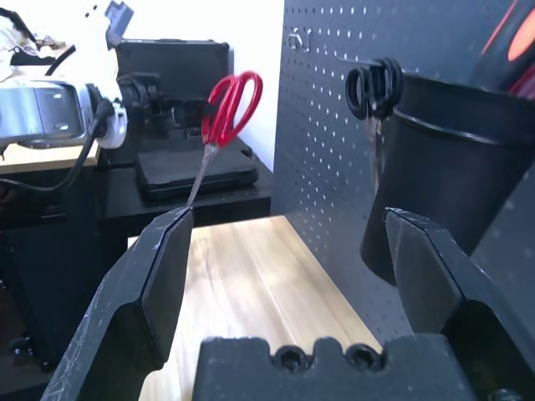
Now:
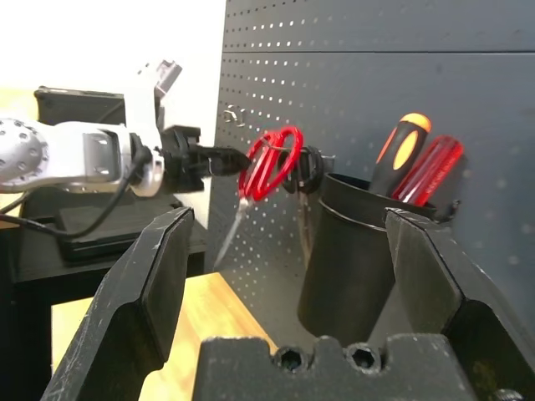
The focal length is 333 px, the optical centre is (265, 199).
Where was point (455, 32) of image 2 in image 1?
out of view
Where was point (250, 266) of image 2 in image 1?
[315, 208]
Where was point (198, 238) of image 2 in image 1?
[264, 183]
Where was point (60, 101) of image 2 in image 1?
[136, 50]
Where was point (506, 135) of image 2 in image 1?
out of view
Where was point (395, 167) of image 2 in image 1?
[511, 57]
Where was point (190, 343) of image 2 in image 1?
[251, 282]
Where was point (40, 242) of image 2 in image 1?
[122, 184]
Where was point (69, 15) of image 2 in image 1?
out of view
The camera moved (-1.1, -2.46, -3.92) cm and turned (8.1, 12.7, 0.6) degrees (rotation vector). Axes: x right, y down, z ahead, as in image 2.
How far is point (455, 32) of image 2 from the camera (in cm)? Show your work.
Match in image 1: out of view, so can't triangulate
Depth by eye ~ 25.9 cm
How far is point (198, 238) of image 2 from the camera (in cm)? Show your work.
Match in image 1: (264, 183)
Lens distortion: small
Corrected for the turn = (264, 183) rotated by (-8.1, -12.7, -0.6) degrees = (189, 231)
Disparity in x = 189 - 198 = -9 px, too small to triangulate
Depth by eye ~ 103.5 cm
